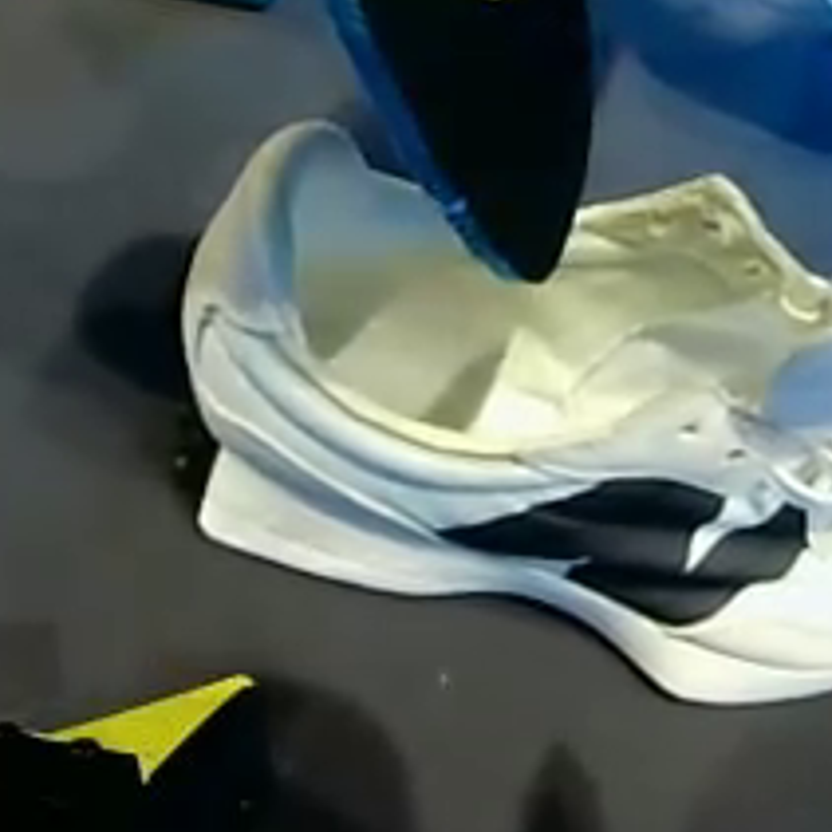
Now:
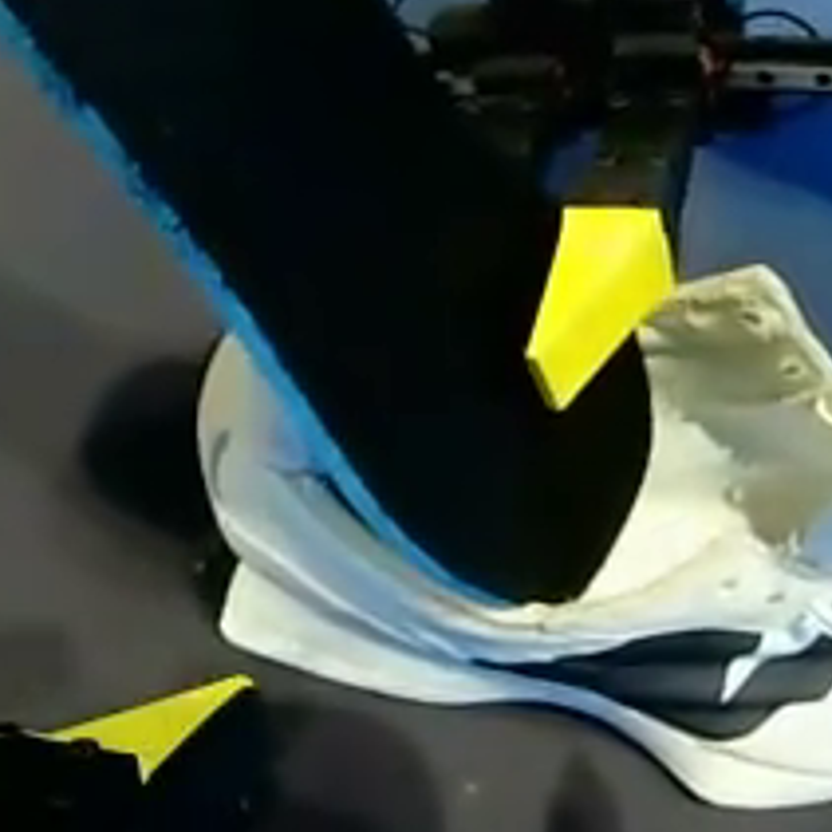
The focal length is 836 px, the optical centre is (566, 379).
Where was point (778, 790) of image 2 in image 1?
[745, 684]
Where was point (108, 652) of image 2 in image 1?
[86, 546]
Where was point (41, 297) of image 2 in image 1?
[25, 212]
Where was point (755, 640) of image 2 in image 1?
[716, 505]
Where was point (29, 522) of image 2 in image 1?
[11, 423]
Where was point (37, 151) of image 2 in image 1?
[21, 79]
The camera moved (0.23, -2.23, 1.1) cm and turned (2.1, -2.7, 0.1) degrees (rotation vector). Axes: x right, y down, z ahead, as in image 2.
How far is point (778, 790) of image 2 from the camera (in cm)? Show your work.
Same point in image 1: (745, 684)
Lens distortion: too large to triangulate
Depth ≈ 22.7 cm
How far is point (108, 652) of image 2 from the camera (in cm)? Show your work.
Same point in image 1: (86, 546)
Lens distortion: too large to triangulate
Depth ≈ 21.0 cm
